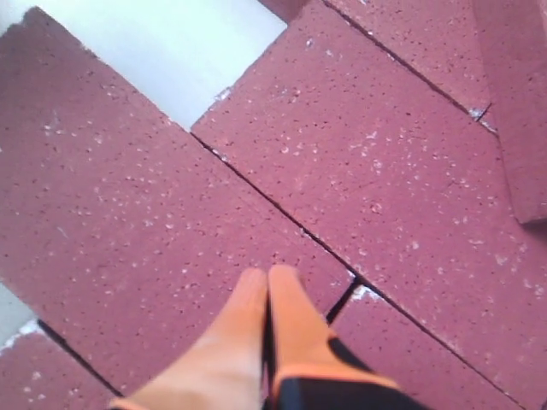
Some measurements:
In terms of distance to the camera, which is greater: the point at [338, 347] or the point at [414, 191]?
point at [414, 191]
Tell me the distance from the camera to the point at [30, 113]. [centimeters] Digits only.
22.9
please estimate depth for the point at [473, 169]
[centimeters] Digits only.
24.4
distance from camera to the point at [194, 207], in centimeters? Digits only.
22.8
